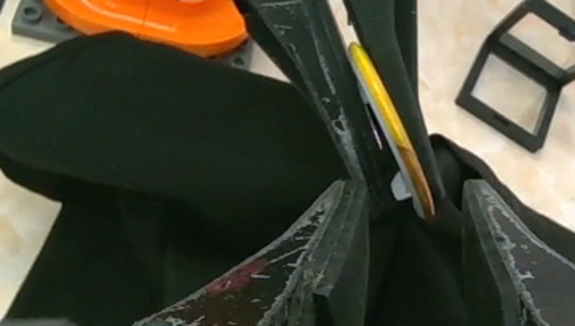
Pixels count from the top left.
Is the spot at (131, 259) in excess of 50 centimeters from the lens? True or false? false
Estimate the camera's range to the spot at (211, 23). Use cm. 40.9 centimeters
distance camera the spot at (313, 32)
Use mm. 151 millimeters
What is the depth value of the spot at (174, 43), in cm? 39.6 centimeters
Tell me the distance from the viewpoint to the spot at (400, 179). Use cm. 16.4 centimeters
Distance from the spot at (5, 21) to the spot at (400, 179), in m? 0.312 meters
